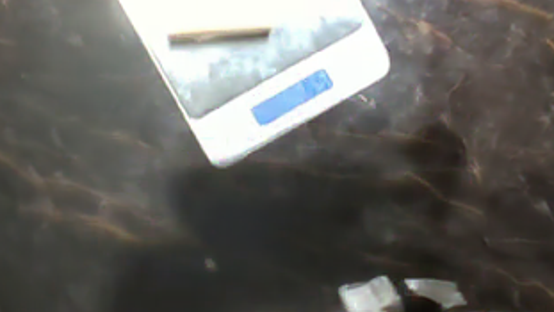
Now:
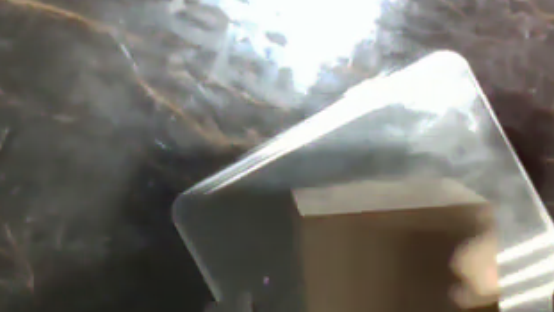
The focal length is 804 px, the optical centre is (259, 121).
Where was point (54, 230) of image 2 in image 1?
out of view
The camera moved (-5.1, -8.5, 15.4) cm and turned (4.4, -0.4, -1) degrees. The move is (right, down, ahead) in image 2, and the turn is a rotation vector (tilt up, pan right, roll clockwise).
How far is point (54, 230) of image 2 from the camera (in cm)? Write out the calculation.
In image 1: out of view, so can't triangulate
Depth ≈ 26.1 cm
